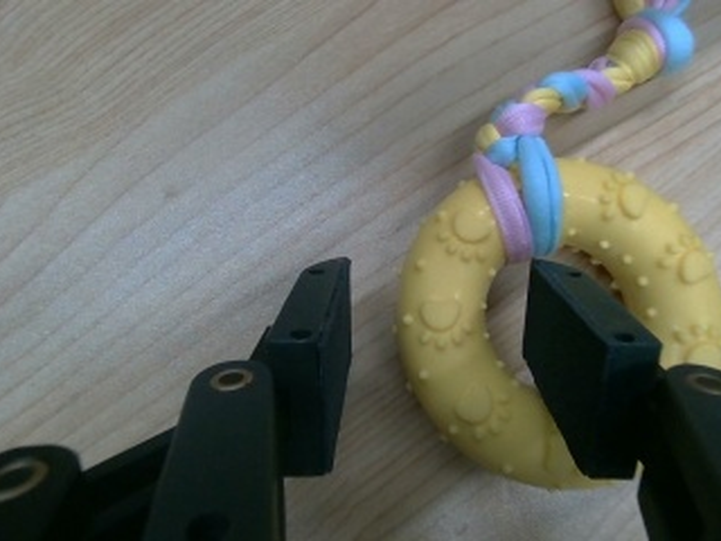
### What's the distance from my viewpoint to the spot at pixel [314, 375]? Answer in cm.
Looks like 7.1 centimetres.

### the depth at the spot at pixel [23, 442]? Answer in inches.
It's about 4.6 inches away.

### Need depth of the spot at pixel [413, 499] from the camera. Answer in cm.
It's roughly 10.9 centimetres from the lens.

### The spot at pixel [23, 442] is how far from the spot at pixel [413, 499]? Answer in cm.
Looks like 9.0 centimetres.

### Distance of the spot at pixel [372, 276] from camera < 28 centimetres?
yes

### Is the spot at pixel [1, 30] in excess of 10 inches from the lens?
no

